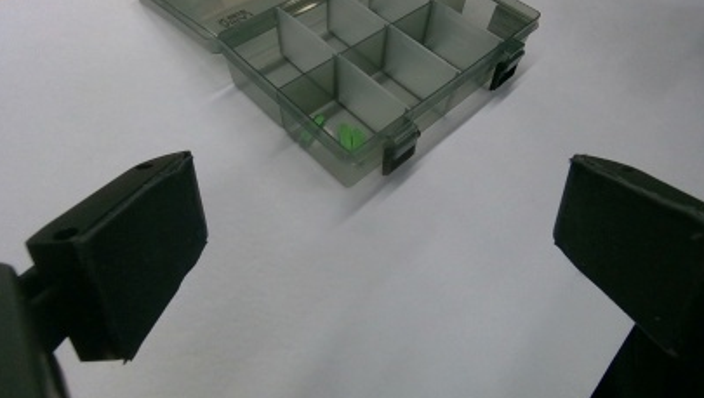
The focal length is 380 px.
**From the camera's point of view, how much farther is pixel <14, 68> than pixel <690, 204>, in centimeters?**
21.7 centimetres.

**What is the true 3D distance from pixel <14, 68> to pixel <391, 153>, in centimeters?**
28.4 centimetres.

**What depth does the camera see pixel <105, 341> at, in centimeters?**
6.3 centimetres.

